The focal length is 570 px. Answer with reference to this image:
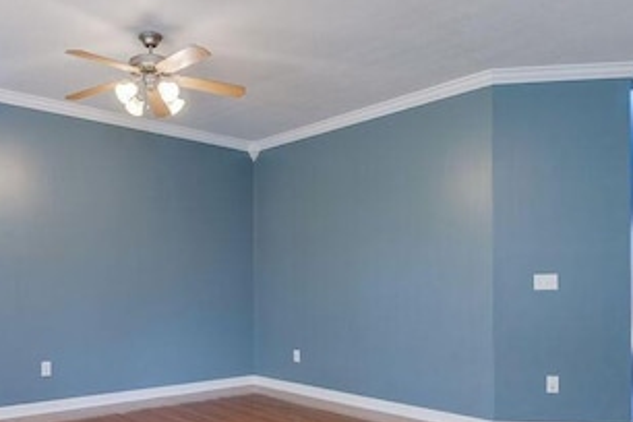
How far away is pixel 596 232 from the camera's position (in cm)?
451

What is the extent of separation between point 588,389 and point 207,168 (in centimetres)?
386

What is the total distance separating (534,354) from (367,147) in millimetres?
2210

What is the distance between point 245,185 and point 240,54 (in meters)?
2.46

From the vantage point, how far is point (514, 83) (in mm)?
4613

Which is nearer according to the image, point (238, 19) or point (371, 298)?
point (238, 19)

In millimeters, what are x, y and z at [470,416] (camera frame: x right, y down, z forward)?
(1150, 1586, 4454)

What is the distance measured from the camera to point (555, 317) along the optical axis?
4.47m

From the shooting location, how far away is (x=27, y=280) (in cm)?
440

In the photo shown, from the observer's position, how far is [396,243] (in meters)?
5.08

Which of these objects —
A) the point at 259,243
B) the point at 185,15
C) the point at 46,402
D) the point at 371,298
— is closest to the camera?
the point at 185,15

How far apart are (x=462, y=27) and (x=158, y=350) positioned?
3669 millimetres

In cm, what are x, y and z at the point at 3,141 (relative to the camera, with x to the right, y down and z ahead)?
(-253, -56, 438)

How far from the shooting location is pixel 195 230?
5715 mm

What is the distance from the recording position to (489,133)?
4.63 m

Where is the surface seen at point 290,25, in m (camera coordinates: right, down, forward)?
(-0.18, -1.09, 3.58)

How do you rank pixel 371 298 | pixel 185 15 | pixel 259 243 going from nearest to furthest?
pixel 185 15 < pixel 371 298 < pixel 259 243

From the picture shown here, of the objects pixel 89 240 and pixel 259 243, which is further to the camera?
pixel 259 243

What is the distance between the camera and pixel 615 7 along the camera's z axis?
3.64m

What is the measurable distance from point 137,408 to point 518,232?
11.2 feet

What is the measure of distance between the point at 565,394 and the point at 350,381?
173 centimetres

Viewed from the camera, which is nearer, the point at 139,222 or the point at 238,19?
the point at 238,19

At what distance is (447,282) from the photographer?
4736 mm
